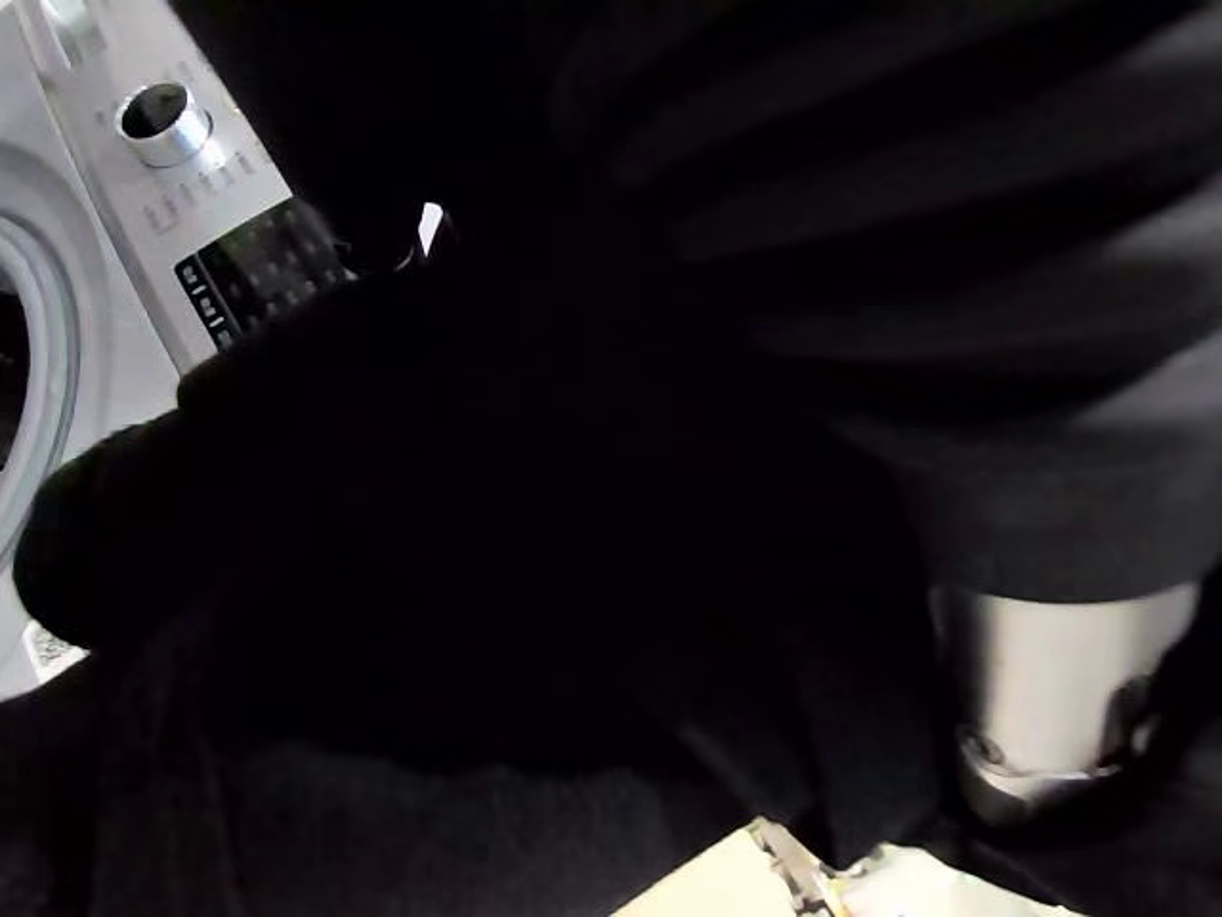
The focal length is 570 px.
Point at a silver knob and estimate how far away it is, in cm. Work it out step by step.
Location: (159, 119)
Endpoints: (133, 148), (194, 101)
Size in the image = sqrt((194 - 133)^2 + (148 - 101)^2) = 77 px
True size: about 4.2 cm
Distance = focal length * true size / size in the image = 570 * 4.2 / 77 = 31.1 cm
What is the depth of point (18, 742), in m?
0.134
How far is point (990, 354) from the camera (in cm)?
5.4
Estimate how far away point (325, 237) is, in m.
0.284
